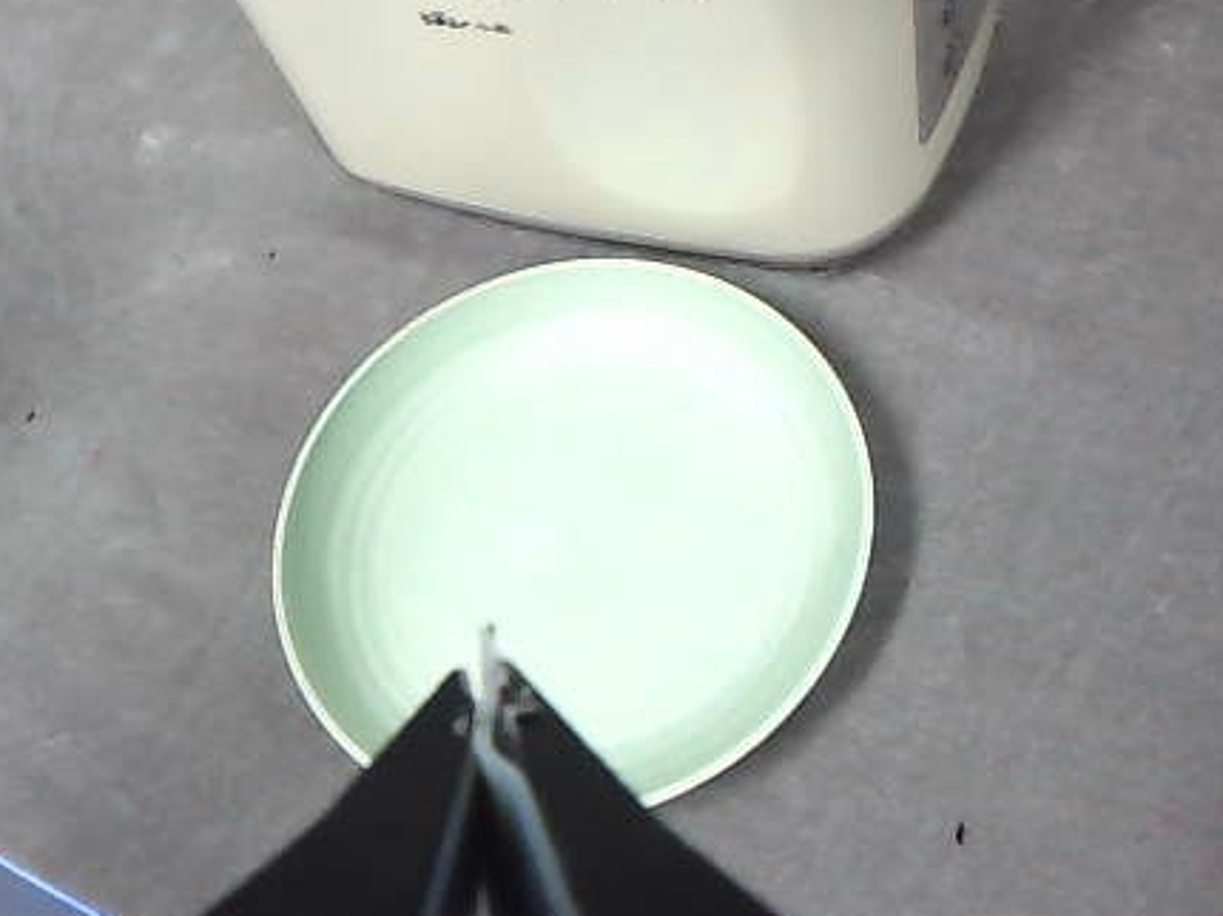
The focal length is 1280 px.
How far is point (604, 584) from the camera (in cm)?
41.7
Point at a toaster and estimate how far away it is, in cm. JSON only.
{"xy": [664, 9], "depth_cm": 34.9}
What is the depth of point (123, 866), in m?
0.43
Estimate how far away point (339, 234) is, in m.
0.53
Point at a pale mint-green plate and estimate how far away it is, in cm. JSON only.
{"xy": [598, 459], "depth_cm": 43.9}
